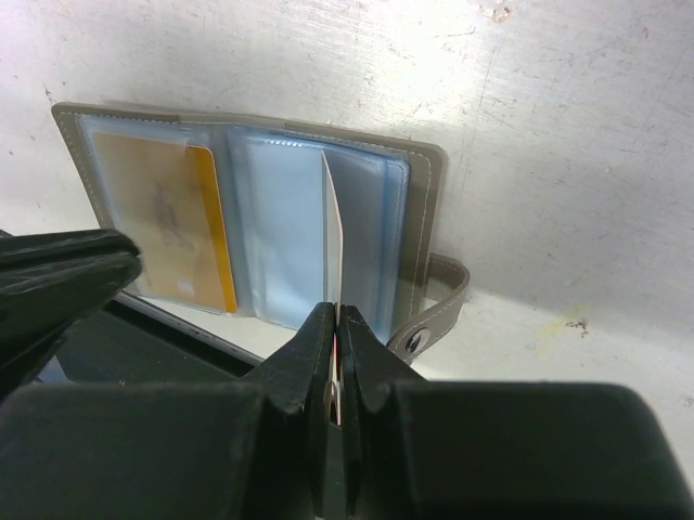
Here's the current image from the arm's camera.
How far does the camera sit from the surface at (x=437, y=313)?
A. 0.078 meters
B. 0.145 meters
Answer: B. 0.145 meters
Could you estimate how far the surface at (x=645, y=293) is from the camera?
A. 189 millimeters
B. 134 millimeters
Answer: B. 134 millimeters
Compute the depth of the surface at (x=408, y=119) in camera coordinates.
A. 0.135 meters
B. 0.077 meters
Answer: A. 0.135 meters
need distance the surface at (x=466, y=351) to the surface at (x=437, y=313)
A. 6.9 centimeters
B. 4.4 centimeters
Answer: B. 4.4 centimeters
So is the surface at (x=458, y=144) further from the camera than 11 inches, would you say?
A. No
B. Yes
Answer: A. No
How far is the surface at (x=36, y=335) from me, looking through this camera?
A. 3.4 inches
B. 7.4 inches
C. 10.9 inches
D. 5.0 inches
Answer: D. 5.0 inches
